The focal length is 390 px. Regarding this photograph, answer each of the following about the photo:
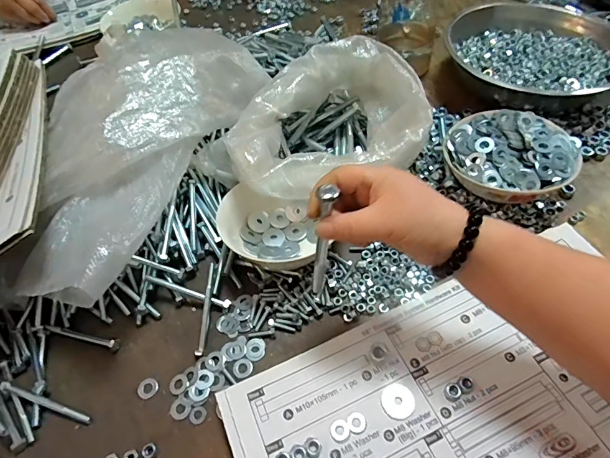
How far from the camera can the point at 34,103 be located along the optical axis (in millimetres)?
529

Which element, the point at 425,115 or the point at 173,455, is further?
the point at 425,115

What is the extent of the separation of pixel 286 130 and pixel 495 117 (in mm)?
261

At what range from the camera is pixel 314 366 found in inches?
14.88

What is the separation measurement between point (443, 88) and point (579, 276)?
50.3 centimetres

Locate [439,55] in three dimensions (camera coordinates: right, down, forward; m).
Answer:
(0.228, -0.294, 0.668)

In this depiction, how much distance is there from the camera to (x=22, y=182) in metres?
0.416

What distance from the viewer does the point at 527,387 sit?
34.9 cm

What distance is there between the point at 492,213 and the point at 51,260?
478mm

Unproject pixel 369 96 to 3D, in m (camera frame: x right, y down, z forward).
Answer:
(0.084, -0.175, 0.520)

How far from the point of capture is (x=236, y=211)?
0.459m

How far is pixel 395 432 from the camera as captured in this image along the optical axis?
13.29 inches

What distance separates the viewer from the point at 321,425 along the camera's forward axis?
1.134 feet

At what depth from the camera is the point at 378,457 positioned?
1.077ft

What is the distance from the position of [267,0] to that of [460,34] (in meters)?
0.424

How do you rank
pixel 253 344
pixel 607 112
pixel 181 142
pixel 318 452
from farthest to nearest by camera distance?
1. pixel 607 112
2. pixel 181 142
3. pixel 253 344
4. pixel 318 452

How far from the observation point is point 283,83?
461 millimetres

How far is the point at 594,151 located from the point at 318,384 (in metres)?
0.471

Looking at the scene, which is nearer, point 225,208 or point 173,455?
point 173,455

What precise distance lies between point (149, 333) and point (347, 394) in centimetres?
22.6

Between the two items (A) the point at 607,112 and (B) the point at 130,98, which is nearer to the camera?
(B) the point at 130,98

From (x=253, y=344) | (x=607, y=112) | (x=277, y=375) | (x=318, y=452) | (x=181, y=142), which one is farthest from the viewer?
(x=607, y=112)

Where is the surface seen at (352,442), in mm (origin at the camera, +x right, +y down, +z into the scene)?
(41, 182, 336)
